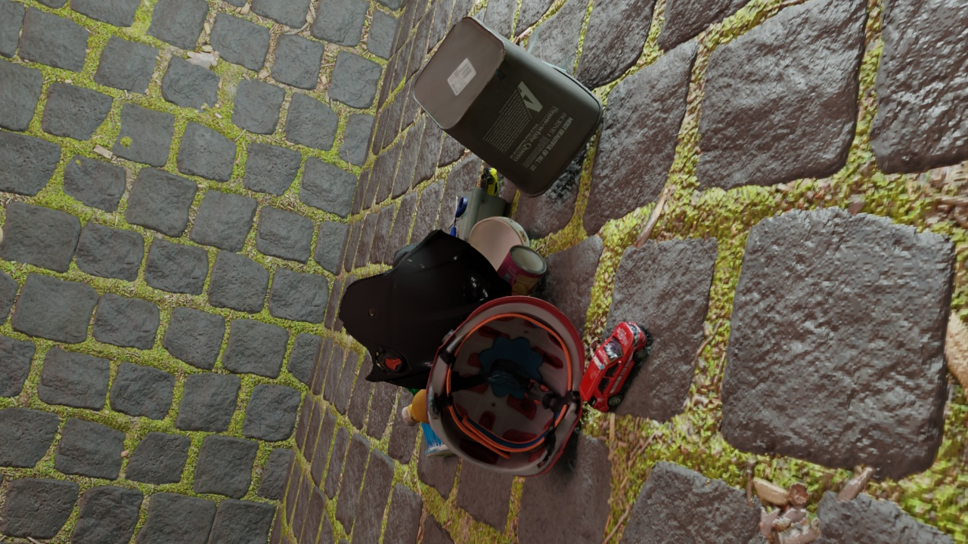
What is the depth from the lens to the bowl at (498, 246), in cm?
122.4
